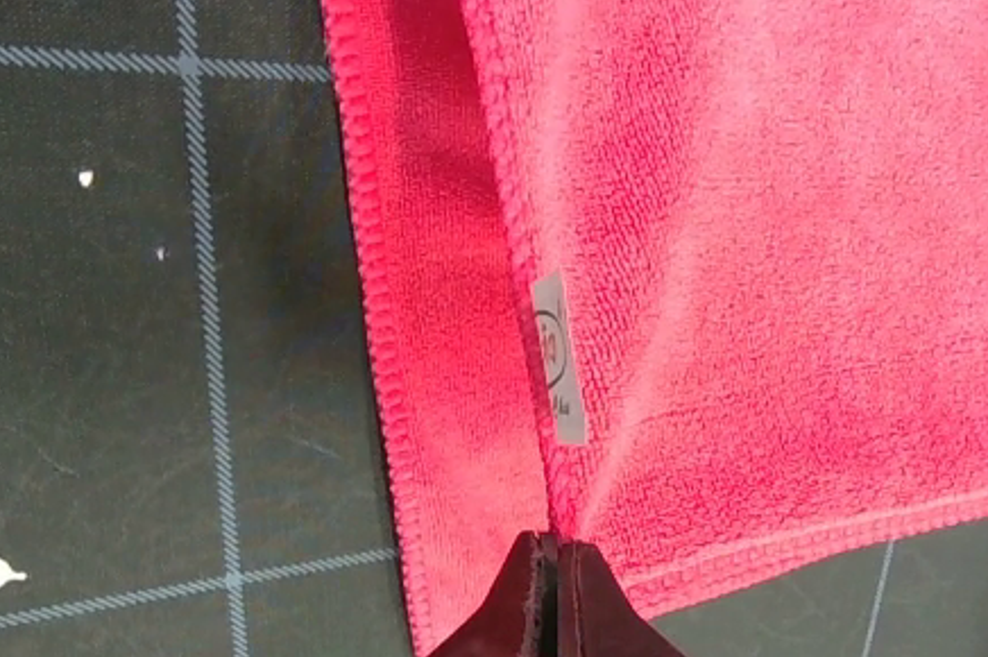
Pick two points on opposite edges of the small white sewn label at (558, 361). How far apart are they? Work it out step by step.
True size ≈ 2.8 cm
Edges: (544, 279), (573, 442)
Size in pixels = √((573 - 544)² + (442 - 279)²) = 166 px
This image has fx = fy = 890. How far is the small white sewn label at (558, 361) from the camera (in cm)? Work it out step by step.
Depth = focal length × true size / size in pixels = 890 × 2.8 / 166 = 15.0 cm
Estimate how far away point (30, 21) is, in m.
0.149
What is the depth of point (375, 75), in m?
0.174
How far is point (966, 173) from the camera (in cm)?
21.8
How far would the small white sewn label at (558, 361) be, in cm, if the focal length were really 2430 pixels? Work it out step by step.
Depth = focal length × true size / size in pixels = 2430 × 2.8 / 166 = 41.0 cm
